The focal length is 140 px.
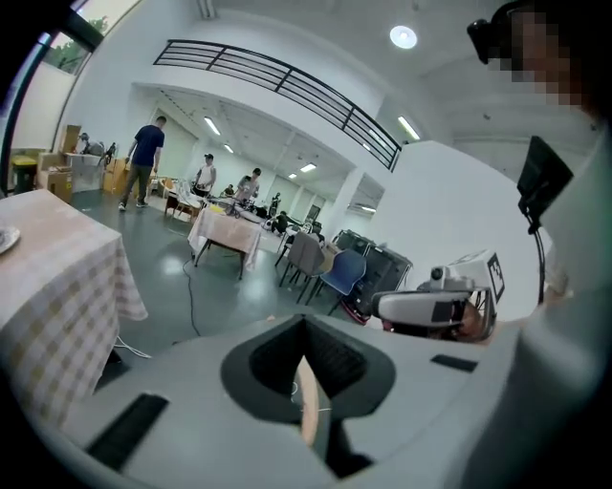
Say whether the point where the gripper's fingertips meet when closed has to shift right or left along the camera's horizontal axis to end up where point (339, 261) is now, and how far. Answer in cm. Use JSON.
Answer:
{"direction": "right", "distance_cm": 49.5}

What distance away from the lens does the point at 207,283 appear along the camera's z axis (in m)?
1.277

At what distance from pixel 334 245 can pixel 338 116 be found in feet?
9.022

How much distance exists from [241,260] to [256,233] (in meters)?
0.410

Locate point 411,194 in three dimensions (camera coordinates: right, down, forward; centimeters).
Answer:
(213.3, -98.5, 232.8)

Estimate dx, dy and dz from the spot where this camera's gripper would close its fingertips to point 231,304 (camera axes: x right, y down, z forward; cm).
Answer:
(-65.3, 49.6, 109.2)

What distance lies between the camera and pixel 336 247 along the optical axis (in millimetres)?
2433

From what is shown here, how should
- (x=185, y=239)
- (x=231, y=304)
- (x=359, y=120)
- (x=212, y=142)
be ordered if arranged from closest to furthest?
(x=231, y=304) → (x=185, y=239) → (x=359, y=120) → (x=212, y=142)

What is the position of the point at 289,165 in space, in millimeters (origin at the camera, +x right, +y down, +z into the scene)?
(-419, -2639, 4437)

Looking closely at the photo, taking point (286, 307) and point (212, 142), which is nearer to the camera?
point (286, 307)

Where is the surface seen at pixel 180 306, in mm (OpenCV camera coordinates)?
(-952, 482, 883)

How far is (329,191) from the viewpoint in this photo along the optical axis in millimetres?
4456

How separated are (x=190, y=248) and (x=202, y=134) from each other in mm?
4673

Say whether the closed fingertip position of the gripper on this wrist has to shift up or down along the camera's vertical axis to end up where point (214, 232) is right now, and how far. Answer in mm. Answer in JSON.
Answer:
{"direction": "up", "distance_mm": 175}

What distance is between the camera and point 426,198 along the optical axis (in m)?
2.032

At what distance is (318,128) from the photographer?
2311 millimetres

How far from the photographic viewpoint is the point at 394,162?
117.60 inches

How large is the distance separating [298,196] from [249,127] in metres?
2.814

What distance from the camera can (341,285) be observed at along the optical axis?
1.650 m

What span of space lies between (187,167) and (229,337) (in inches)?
238.61

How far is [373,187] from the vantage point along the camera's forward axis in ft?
11.214

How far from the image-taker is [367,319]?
5.578ft

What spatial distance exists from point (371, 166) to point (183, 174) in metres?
5.764

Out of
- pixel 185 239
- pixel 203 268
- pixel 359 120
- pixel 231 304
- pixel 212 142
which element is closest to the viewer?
pixel 231 304

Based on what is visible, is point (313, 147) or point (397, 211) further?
point (313, 147)

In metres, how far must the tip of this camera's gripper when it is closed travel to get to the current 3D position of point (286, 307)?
1.561

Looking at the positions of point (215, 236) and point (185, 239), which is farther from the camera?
point (185, 239)
